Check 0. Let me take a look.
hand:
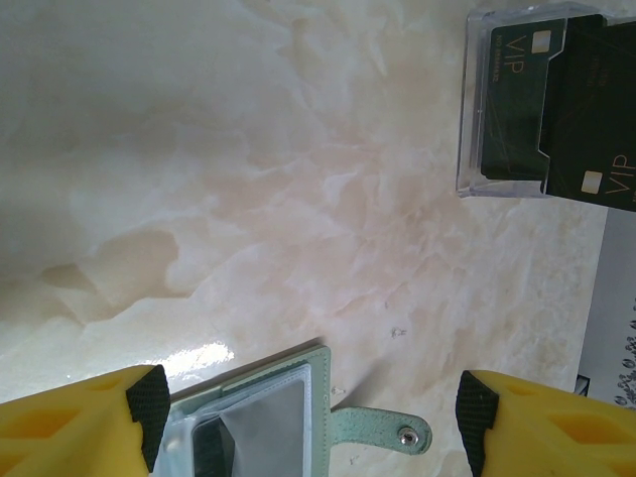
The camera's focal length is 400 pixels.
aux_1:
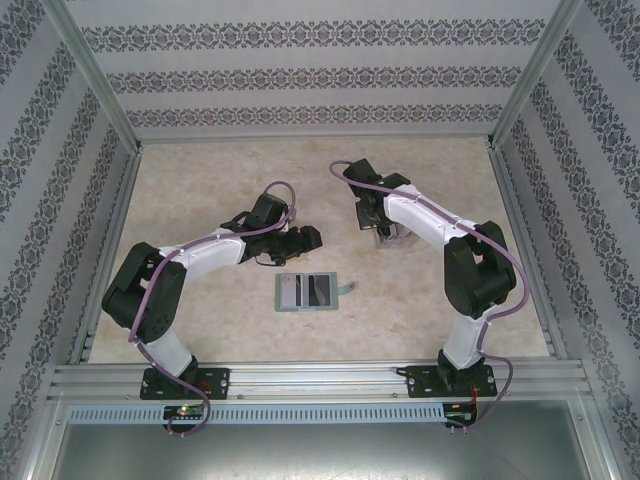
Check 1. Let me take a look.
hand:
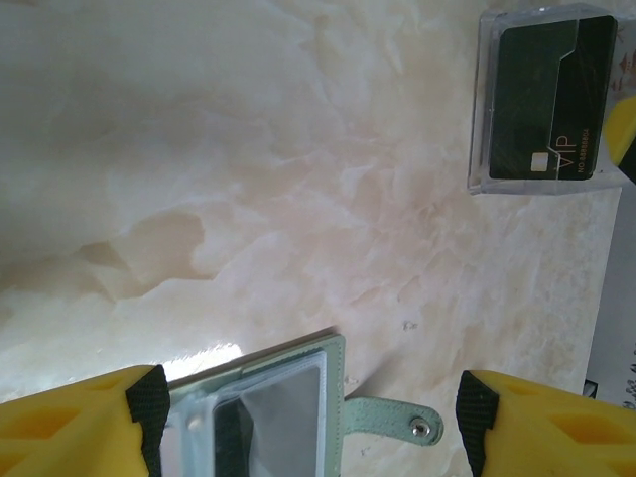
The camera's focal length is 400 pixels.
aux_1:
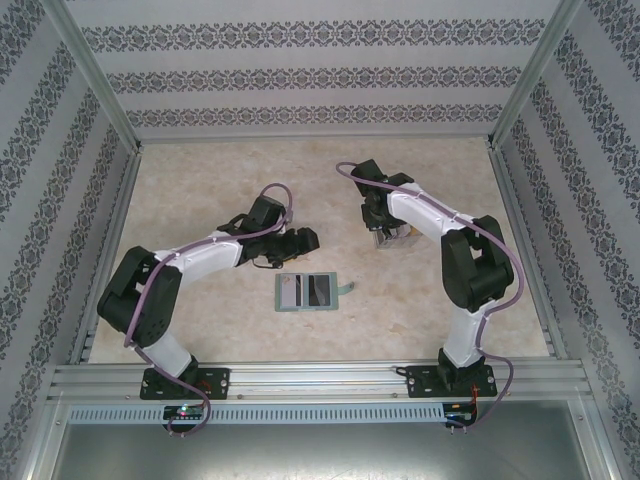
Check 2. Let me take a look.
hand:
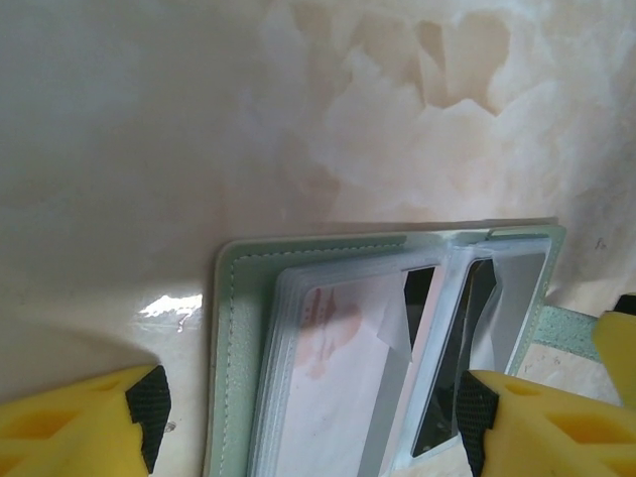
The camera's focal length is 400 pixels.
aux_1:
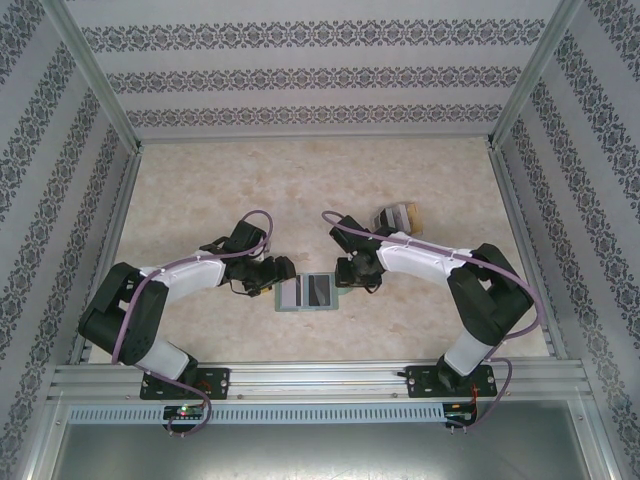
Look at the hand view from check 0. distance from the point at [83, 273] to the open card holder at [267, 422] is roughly 9.5 cm
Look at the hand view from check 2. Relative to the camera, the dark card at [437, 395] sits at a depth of 15.5 cm.
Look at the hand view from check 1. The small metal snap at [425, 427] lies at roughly 20.4 cm from the camera.
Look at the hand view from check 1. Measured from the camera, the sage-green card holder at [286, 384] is 16.9 cm away.
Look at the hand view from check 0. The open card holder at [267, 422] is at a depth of 16.4 cm.
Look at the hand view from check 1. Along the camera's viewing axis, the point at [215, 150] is 14.0 cm out.
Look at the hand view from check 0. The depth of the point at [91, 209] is 11.5 cm.
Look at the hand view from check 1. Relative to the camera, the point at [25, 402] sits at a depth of 7.0 cm.
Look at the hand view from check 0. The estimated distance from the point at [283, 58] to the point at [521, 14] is 15.7 cm.
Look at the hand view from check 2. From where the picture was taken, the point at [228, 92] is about 7.9 cm away.
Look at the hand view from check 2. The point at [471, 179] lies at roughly 13.3 cm from the camera.
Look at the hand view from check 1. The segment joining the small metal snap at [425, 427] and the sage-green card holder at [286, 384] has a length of 8.5 cm.
